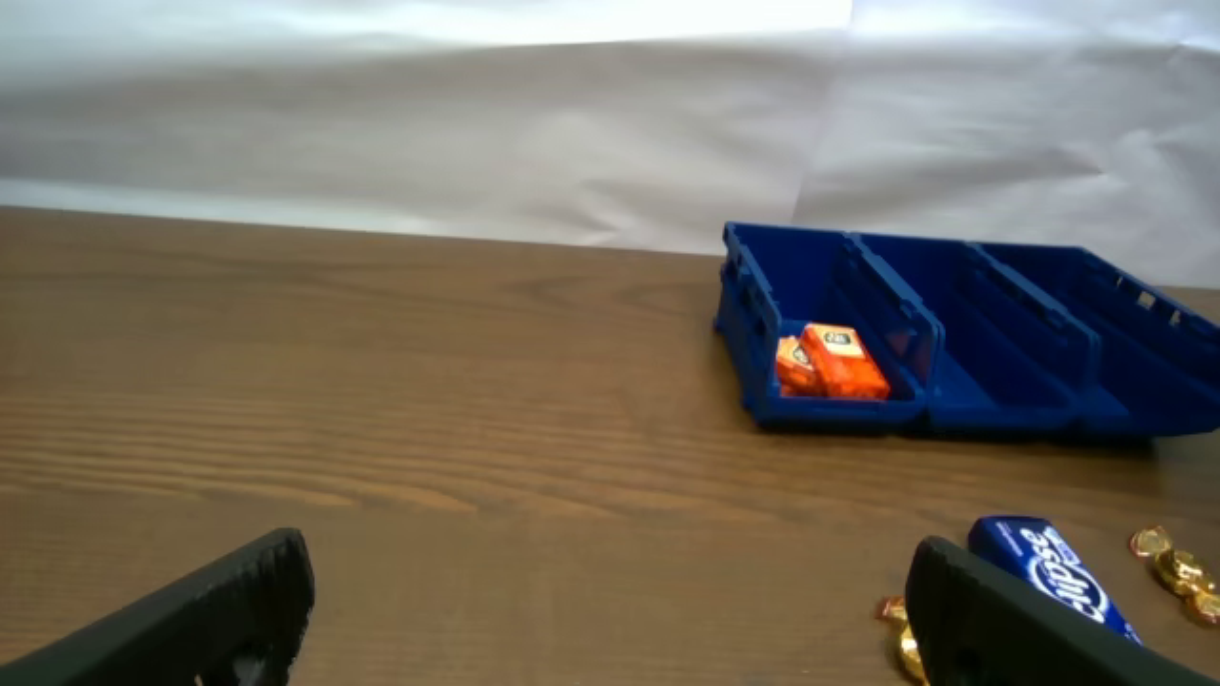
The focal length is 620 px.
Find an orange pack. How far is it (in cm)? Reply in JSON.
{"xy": [849, 374], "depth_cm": 38.0}
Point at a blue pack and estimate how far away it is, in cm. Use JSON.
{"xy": [1018, 544], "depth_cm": 29.0}
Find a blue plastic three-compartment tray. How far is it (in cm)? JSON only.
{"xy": [1026, 343], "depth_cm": 41.2}
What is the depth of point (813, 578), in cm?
30.1
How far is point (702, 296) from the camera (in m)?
0.55
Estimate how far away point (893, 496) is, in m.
0.35
